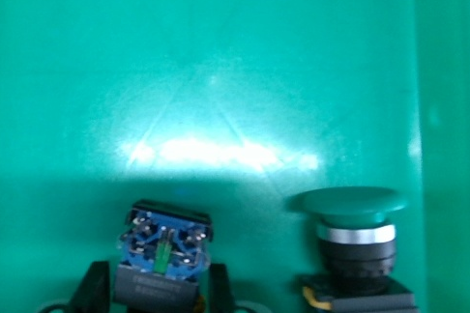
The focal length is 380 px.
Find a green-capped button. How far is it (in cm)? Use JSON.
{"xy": [355, 208], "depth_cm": 14.9}
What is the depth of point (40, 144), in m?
0.179
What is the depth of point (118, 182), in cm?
17.7
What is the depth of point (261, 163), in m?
0.175
